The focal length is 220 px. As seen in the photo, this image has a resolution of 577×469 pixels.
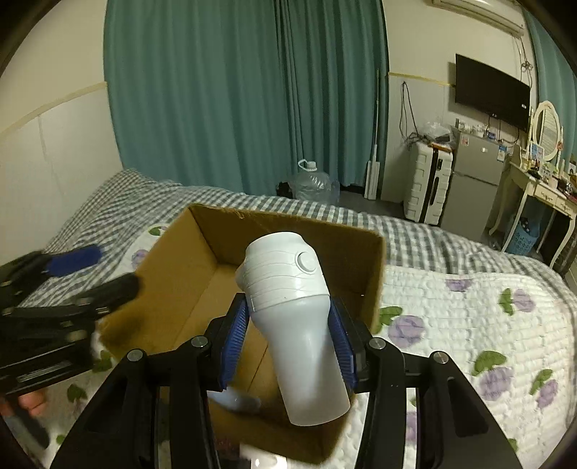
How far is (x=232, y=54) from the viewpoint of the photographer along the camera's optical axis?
3.439 feet

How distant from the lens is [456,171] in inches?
44.37

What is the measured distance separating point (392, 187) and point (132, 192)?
1946 millimetres

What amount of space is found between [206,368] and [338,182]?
1847mm

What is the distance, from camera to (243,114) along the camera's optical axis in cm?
136.0

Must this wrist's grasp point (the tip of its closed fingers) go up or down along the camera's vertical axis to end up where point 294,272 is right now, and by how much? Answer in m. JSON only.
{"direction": "up", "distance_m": 0.022}

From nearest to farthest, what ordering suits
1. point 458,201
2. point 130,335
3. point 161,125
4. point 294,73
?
point 130,335 < point 161,125 < point 458,201 < point 294,73

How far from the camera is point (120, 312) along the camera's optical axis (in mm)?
164

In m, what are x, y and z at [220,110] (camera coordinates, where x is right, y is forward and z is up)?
(-0.426, 1.170, 0.822)

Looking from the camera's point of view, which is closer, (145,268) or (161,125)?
(145,268)

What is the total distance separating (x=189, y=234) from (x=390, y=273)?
0.264 m

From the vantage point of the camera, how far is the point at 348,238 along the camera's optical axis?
0.643ft

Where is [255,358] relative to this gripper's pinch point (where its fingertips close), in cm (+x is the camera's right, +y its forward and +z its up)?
(-3.8, 9.2, -9.2)

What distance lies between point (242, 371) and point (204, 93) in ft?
4.468

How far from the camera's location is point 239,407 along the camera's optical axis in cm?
16.3

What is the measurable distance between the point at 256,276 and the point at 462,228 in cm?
178.2

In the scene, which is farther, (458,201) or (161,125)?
(458,201)

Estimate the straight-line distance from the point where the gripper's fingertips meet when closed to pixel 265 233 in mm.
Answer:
115

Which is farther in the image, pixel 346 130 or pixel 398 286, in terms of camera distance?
pixel 346 130

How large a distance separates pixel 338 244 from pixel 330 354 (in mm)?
122

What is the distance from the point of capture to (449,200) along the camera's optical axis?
1256 mm

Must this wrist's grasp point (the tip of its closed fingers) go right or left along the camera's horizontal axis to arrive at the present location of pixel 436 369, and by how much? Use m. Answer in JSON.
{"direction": "right", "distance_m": 0.050}

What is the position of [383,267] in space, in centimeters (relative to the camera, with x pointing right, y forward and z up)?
(7.4, 16.1, -2.0)

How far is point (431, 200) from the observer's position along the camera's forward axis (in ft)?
4.315

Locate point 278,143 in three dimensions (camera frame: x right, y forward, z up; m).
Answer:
(-0.092, 1.869, 0.889)

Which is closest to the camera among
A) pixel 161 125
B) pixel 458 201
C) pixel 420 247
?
pixel 420 247

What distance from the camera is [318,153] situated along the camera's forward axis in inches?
79.88
